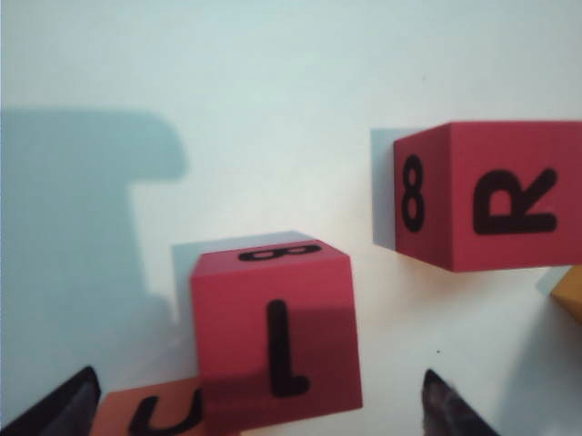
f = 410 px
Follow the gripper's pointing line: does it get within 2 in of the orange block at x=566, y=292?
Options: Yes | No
No
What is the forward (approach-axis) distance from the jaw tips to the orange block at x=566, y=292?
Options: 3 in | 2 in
3 in
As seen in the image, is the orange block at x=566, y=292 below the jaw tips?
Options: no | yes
no
